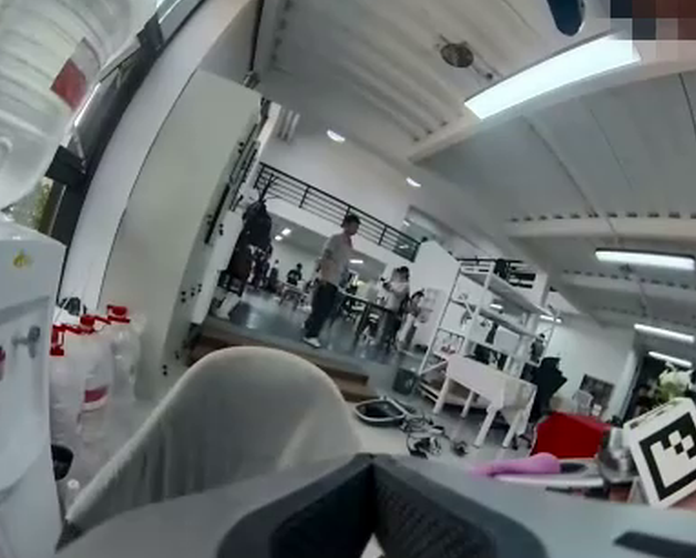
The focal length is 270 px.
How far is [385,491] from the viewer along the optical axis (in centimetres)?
8.2

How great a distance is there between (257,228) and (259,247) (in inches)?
8.47

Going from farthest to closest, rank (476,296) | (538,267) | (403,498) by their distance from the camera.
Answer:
(538,267) > (476,296) > (403,498)

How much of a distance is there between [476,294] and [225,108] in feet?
11.566

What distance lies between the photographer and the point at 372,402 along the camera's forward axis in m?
2.310

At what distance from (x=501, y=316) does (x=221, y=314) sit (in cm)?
347.0

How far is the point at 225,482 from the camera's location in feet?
1.233

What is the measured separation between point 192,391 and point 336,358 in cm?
285.1

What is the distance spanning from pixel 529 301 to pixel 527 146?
7.562 ft

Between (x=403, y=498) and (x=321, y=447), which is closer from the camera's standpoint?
(x=403, y=498)

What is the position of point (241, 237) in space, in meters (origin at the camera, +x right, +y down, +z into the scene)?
(-1.206, -0.482, 3.087)

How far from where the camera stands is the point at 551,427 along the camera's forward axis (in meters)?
0.915

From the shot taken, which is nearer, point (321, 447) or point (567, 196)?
point (321, 447)

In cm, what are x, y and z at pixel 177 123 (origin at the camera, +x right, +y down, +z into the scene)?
(-92.3, -86.8, 132.9)

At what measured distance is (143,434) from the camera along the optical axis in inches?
11.51

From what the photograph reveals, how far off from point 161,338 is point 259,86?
8.614ft

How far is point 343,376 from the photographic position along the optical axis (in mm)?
2772

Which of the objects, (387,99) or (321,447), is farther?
(387,99)

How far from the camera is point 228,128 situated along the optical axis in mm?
1424

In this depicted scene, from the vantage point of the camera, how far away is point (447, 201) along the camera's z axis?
3447mm

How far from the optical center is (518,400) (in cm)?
233.2

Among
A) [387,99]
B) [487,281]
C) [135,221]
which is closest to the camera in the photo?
[135,221]

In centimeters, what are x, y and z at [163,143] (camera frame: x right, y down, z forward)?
(-98.8, -75.2, 131.1)
